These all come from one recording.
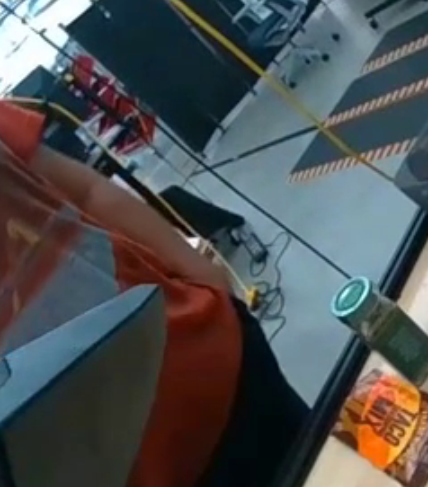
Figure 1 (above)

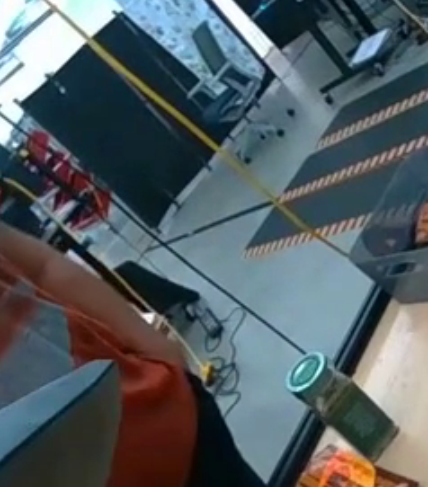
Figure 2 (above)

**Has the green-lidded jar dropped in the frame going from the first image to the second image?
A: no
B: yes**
B: yes

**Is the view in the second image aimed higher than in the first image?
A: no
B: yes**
B: yes

